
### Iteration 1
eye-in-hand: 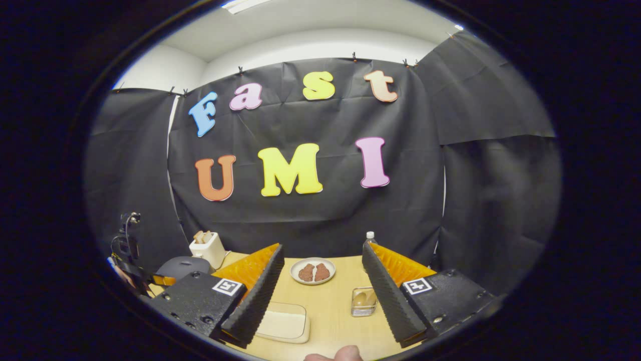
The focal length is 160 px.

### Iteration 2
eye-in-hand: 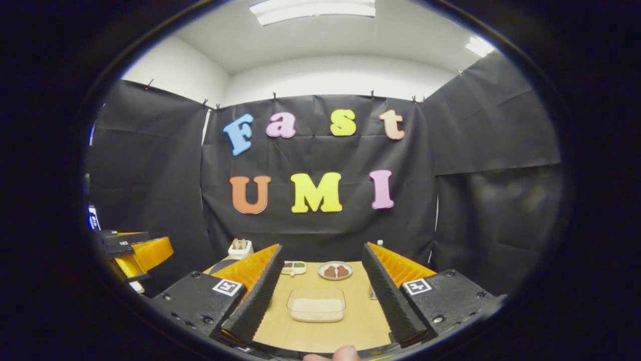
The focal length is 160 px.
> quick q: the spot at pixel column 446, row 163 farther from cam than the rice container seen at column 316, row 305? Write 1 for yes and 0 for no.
1
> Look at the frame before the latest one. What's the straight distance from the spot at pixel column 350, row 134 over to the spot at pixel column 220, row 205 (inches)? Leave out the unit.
36.7
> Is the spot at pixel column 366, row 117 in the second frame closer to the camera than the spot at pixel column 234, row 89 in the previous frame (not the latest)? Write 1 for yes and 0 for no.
0
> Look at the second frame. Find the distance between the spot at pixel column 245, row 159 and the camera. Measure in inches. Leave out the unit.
43.3
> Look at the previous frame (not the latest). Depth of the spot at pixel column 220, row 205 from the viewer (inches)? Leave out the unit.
34.0
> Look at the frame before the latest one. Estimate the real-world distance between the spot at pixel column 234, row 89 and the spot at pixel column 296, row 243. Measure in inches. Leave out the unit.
48.9
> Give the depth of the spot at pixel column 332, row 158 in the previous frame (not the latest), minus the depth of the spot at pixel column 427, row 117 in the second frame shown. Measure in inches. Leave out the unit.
-7.6
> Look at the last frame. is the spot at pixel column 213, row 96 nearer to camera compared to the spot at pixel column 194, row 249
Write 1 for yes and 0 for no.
0
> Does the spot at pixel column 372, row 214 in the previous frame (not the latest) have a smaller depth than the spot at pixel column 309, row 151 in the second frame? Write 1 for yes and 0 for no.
1
